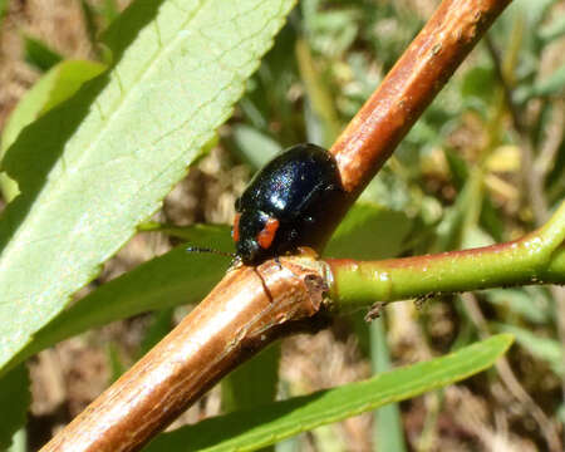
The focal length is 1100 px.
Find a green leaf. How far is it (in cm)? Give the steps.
Location: (142, 289)
Endpoints: (11, 362), (230, 244)
Size in pixels = √((230 - 11)² + (362 - 244)²) = 249 px
Real size ≈ 1.4 cm
Depth = focal length · real size / size in pixels = 1100 · 1.4 / 249 = 6.2 cm
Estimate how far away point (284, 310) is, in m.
0.053
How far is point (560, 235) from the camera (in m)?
0.052
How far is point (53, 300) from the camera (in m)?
0.057
